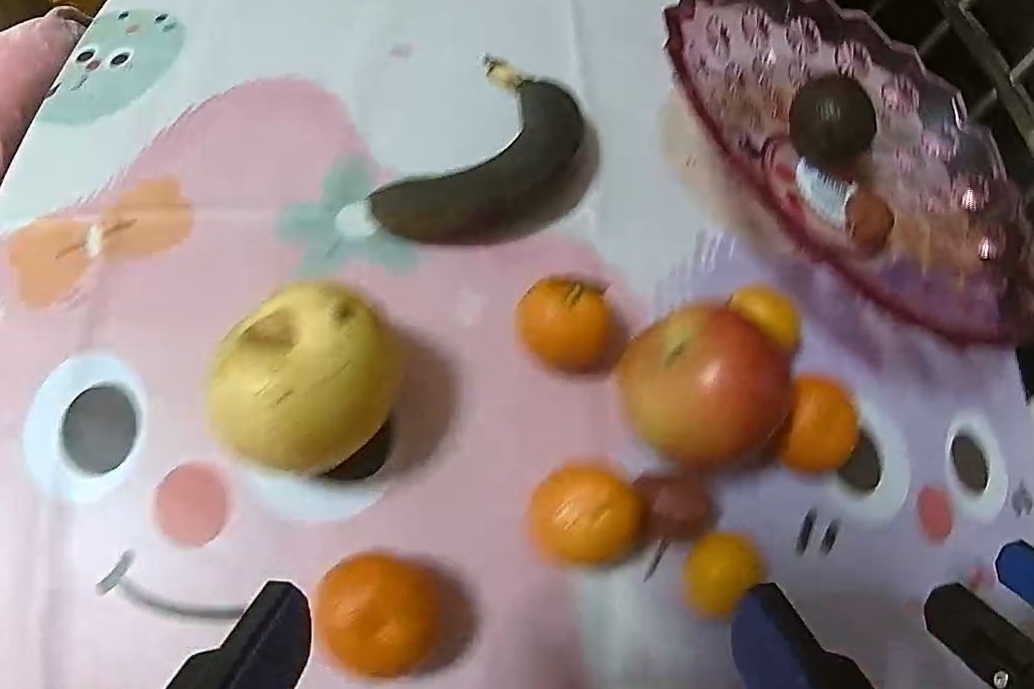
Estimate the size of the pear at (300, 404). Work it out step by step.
Physical size ≈ 6.6 cm
Endpoints: (288, 473), (322, 281)
Size in pixels = sqrt((322 - 288)^2 + (473 - 281)^2) = 195 px
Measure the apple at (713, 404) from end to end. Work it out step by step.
Physical size ≈ 6.3 cm
Endpoints: (680, 307), (734, 464)
Size in pixels = sqrt((734 - 680)^2 + (464 - 307)^2) = 166 px
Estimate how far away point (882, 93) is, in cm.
33.4
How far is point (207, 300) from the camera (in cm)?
24.9
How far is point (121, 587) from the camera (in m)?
0.21
